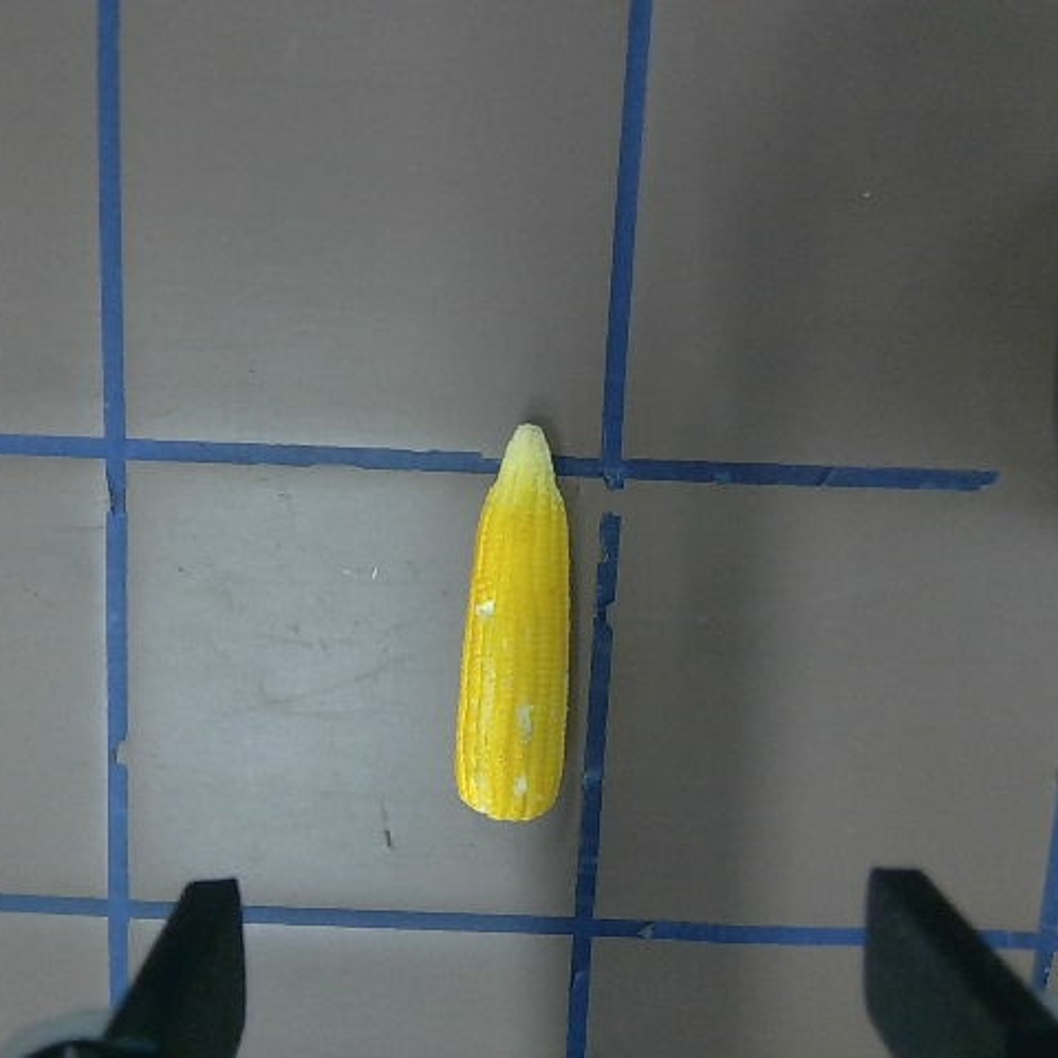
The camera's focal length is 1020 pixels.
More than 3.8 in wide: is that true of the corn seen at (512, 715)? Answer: No.
